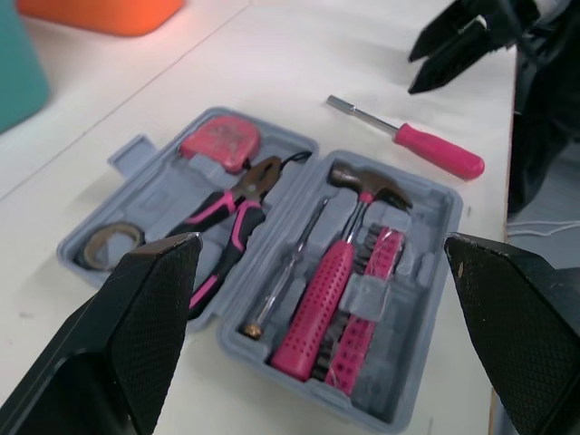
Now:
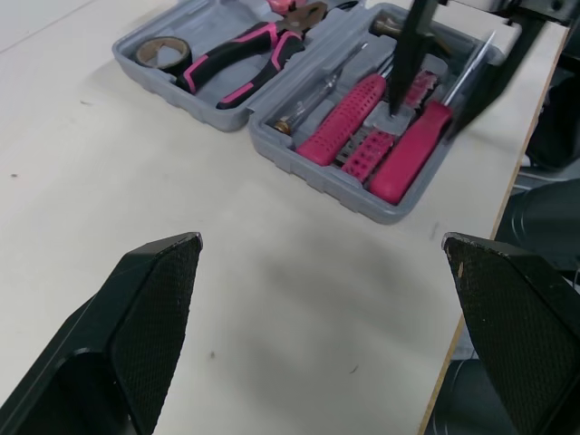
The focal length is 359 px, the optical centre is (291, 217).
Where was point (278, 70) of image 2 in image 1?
[241, 252]
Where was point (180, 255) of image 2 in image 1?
on the gripper
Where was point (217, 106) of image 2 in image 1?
hidden
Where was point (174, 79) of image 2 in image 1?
hidden
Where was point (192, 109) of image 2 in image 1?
hidden
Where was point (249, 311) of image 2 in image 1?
out of view
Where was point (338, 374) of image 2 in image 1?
out of view
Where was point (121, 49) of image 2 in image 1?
[66, 251]
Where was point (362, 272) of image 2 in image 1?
out of view
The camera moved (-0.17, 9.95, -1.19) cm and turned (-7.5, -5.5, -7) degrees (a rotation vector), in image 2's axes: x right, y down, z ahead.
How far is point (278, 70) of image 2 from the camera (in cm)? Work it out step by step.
Match in image 1: (241, 252)
Lens distortion: small
Without the rotation = (241, 252) rotated by (7.5, 5.5, 7) degrees = (275, 201)
Parallax in y = 201 − 70 = 131 px
Pixels from centre = 201 − 217 = -16 px
Depth = (focal length × move down − pixels from centre × move ahead) ÷ parallax = (359 × 9.95 − (-16) × (-1.19)) ÷ 131 = (3572.05 − 19.04) ÷ 131 = 3553.01 ÷ 131 = 27.1 cm
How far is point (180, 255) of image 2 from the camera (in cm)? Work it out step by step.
Match in image 1: it moves with the camera, so can't triangulate
Depth ≈ 8.6 cm
